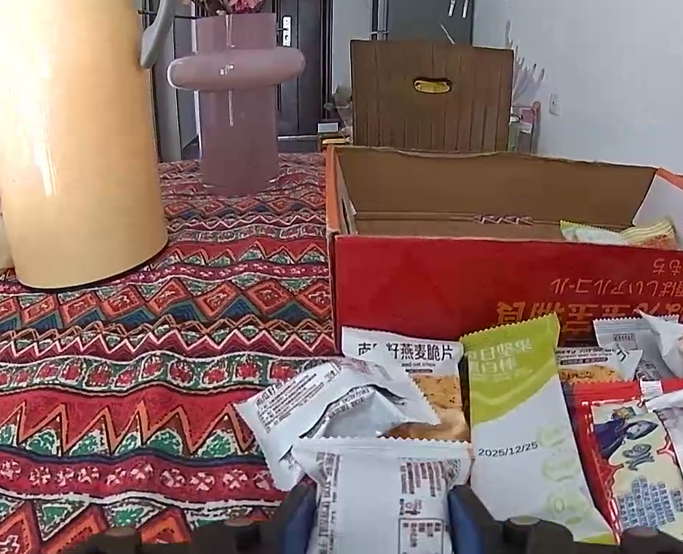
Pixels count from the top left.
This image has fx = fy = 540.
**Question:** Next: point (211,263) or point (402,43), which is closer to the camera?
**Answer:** point (211,263)

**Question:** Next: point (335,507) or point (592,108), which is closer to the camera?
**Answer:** point (335,507)

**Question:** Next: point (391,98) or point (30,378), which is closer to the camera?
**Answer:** point (30,378)

